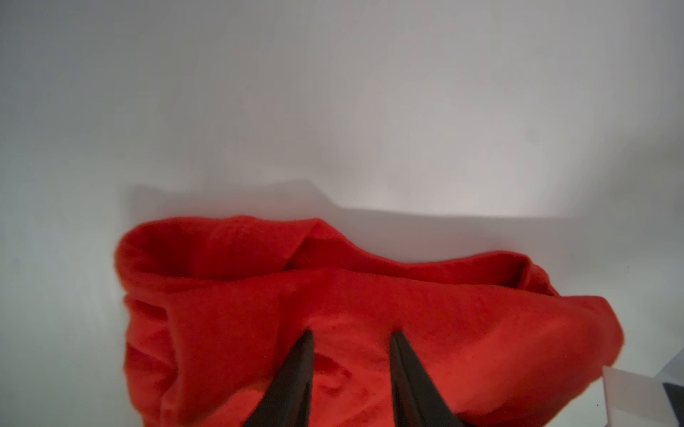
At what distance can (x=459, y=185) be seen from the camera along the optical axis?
0.370 feet

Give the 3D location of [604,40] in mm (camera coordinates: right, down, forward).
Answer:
(112, -69, 102)

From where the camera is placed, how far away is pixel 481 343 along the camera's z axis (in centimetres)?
11.5

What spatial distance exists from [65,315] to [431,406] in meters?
0.13

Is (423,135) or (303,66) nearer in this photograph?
(303,66)

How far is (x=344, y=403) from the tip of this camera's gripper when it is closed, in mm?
45

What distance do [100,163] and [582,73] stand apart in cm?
18.8

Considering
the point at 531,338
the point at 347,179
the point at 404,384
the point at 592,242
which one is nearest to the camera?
the point at 404,384

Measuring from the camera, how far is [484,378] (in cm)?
13.1

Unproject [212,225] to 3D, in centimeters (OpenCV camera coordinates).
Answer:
(-4.6, 0.5, 8.3)

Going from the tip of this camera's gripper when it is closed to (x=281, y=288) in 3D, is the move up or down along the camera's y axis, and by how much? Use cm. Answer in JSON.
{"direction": "up", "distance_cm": 2.3}

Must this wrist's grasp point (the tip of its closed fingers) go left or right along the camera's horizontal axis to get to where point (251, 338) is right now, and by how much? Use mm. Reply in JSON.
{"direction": "left", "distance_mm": 33}

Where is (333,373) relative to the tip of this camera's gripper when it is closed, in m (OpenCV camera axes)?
(-0.005, 0.019, 0.014)

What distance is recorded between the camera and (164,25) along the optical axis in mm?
63

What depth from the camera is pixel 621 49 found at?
107 mm

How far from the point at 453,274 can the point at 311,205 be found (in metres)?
0.09

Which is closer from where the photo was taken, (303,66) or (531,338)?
(303,66)

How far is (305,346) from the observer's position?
0.08m

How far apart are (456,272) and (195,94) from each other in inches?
5.44

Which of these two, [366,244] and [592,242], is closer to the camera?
[366,244]

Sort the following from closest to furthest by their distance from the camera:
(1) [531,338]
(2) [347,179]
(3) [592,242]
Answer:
(2) [347,179]
(1) [531,338]
(3) [592,242]

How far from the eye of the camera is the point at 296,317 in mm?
91

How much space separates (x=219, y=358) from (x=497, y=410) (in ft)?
0.56

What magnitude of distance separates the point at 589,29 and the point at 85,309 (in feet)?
0.74

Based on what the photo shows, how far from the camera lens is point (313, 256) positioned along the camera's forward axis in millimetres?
103

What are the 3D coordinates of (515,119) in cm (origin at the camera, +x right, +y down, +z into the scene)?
(7.7, -3.8, 10.6)

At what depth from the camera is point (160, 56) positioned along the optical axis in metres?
0.07
